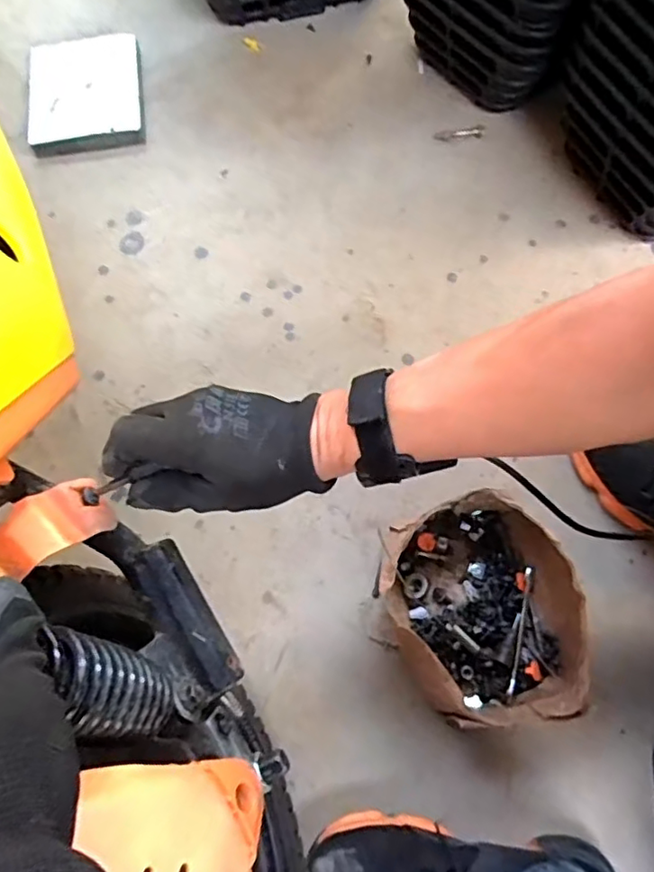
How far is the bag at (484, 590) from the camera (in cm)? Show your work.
Edges: (482, 488), (481, 728)
Real size ≈ 23.4 cm
Size in the image = √((482 - 481)² + (728 - 488)²) = 240 px
Focal length ≈ 590 px
Depth = focal length · real size / size in the image = 590 · 23.4 / 240 = 57.5 cm
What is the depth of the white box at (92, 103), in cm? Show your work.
Edges: (87, 37), (87, 151)
Real size ≈ 16.5 cm
Size in the image = 151 - 37 = 114 px
Depth = focal length · real size / size in the image = 590 · 16.5 / 114 = 85.4 cm
